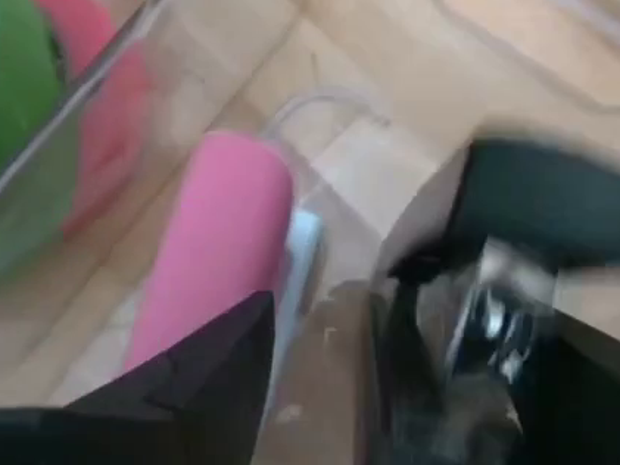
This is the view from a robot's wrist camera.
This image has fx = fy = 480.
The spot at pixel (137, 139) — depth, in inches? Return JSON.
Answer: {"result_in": 7.9}
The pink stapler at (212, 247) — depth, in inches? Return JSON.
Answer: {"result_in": 4.6}
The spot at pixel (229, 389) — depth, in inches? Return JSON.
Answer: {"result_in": 2.9}
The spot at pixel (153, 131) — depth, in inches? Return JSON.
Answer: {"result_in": 8.4}
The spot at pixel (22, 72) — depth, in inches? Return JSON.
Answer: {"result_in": 5.7}
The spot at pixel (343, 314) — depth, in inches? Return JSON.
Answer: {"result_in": 7.6}
